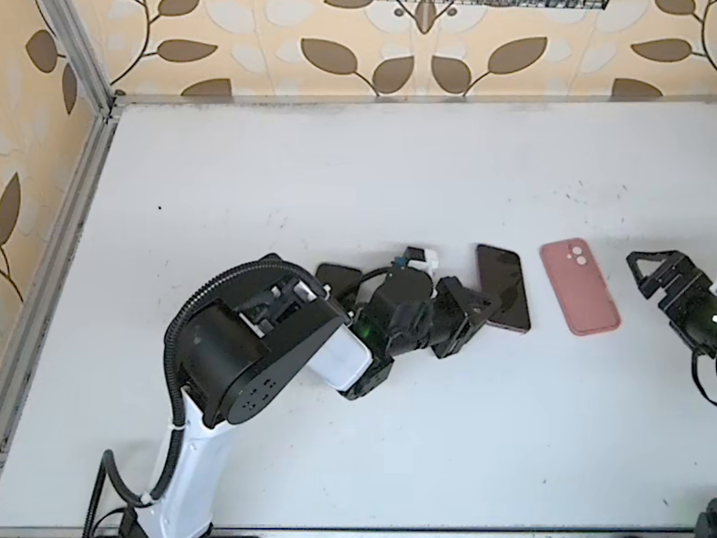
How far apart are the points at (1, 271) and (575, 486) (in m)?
0.834
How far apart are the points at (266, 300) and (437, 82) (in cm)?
72.3
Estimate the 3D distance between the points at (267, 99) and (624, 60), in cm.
64.8
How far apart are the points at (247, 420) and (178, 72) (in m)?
0.812
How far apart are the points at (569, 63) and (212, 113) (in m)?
0.651
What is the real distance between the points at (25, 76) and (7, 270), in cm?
29.1
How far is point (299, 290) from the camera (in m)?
0.619
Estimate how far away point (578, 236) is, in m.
1.048
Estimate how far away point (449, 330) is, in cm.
85.1
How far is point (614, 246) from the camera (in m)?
1.032
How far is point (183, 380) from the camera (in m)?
0.569
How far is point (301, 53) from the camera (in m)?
1.187
